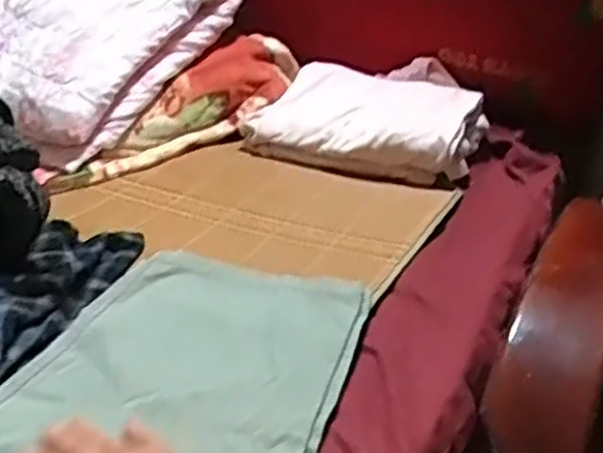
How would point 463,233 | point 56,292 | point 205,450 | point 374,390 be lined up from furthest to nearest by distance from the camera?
point 463,233 → point 56,292 → point 374,390 → point 205,450

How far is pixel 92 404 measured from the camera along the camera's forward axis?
59.2 centimetres

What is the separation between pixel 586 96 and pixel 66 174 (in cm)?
69.8

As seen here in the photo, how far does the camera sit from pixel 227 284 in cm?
71.7

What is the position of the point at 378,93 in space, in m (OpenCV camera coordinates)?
(0.101, -0.174, 1.006)

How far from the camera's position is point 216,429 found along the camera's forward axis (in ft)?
1.868

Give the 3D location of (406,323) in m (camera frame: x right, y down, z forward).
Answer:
(0.096, 0.088, 0.702)

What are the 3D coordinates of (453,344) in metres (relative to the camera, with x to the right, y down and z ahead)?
(0.138, 0.107, 0.691)

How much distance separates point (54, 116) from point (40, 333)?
374 millimetres

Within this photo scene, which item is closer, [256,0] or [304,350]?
[304,350]

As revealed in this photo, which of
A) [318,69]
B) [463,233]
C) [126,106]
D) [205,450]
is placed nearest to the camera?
[205,450]

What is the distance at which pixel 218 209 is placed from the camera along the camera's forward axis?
876 mm

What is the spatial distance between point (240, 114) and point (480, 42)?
0.337m

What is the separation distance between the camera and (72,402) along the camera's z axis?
0.589 meters

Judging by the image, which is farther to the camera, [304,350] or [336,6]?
[336,6]

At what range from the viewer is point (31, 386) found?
1.958 ft

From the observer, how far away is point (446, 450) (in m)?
0.610

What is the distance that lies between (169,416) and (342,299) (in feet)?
0.607

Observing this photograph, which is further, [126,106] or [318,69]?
[318,69]

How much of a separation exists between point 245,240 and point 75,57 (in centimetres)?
34.9

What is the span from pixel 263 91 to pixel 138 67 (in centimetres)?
18.1

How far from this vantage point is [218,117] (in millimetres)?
1048

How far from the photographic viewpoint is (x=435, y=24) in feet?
3.433
